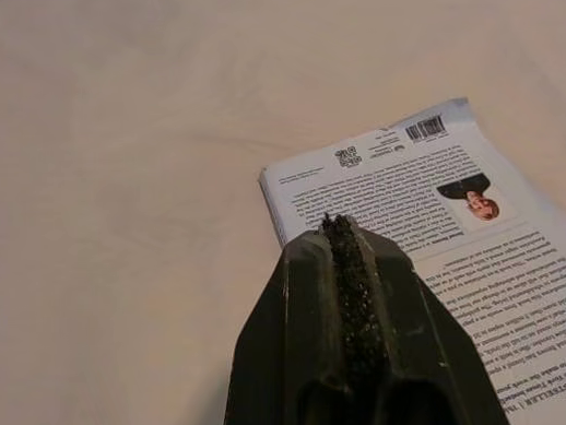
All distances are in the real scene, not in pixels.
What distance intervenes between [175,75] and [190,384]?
0.868ft

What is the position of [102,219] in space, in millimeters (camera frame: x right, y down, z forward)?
(-111, 4, 267)

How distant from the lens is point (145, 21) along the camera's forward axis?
17.37 inches

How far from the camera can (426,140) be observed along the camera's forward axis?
0.288 m

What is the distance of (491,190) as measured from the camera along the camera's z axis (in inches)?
9.98

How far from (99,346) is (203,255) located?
6.9cm

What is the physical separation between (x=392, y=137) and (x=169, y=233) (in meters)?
0.158

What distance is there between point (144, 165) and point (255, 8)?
0.246 meters

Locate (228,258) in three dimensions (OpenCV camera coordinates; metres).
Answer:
(-0.030, 0.026, 0.244)

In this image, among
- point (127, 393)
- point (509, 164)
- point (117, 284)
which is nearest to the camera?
point (127, 393)

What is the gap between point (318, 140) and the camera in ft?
0.997

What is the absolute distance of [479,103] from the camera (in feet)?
1.052

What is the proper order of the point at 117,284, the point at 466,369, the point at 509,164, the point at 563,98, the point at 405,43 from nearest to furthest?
the point at 466,369, the point at 117,284, the point at 509,164, the point at 563,98, the point at 405,43

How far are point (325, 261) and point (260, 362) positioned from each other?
0.022m

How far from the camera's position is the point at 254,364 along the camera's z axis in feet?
0.208

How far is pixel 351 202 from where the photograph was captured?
25.9 centimetres

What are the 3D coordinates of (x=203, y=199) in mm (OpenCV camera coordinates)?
(-50, -8, 274)

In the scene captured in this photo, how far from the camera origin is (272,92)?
0.347 metres

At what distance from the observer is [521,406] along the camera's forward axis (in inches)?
7.02

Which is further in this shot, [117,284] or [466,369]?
[117,284]

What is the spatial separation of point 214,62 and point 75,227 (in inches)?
7.72

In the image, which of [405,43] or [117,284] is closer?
[117,284]

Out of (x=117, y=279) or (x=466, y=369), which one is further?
(x=117, y=279)
